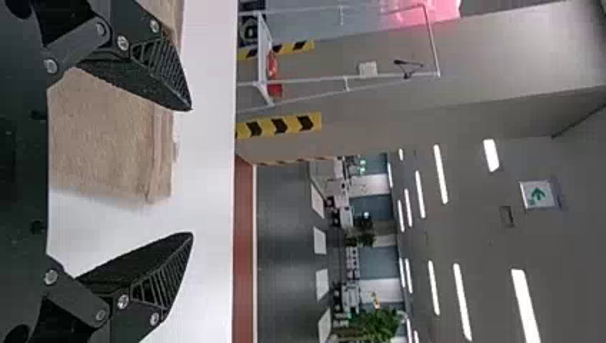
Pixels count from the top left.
Operator: Please determine how far apart the spot at pixel (282,289) and the spot at pixel (335,47) are. Measure in m. A rough figure will do. Digits only.
Robot: 2.8
Operator: How far away from the viewer does the spot at pixel (282,289) sit? Measure in m. A rough figure will do. Digits only.
Robot: 3.8
Operator: How far back from the lens is the spot at pixel (513,115)? Measure in m. A rough figure will do. Digits only.
Robot: 2.2
Operator: If I'm looking through this camera, how far away is the spot at pixel (488,319)? Measure in m. A rough figure will do. Digits only.
Robot: 4.4
